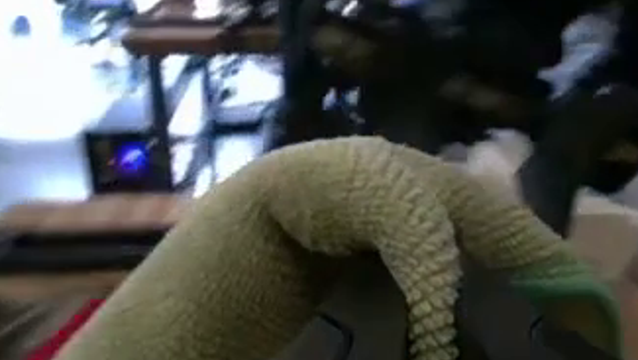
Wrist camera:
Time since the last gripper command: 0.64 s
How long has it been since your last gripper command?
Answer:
0.64 s
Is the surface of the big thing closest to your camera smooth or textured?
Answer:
Textured
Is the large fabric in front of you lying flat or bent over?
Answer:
Bent over
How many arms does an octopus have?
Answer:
Eight
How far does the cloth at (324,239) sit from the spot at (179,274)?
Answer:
Straight line: 0.024 meters.
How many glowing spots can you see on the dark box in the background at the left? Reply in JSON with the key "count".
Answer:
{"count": 1}
